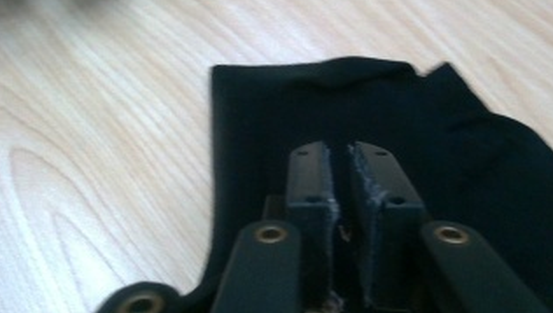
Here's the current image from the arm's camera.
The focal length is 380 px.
Input: Is the surface at x=104, y=58 at less than 260 mm from the camera?
Output: yes
Input: Who's closer to the camera, the surface at x=427, y=51 or the cloth seen at x=455, y=159? Answer in a sentence.
Output: Looking at the surface at x=427, y=51 and the cloth seen at x=455, y=159, the camera sits closer to the cloth seen at x=455, y=159.
Input: Work out how far the surface at x=420, y=153 is from the camera's viewpoint. I need it in mm. Answer in a sentence.
Output: The surface at x=420, y=153 appears at a camera distance of 181 mm.
Input: distance camera the surface at x=336, y=65
I need it in mm. Tell me briefly.
Output: The surface at x=336, y=65 sits 202 mm from the camera.
Input: distance from the cloth seen at x=455, y=159 to the surface at x=427, y=51, in mm? Answer in a sentence.
Output: The estimated distance from the surface at x=427, y=51 to the cloth seen at x=455, y=159 is 68 mm.
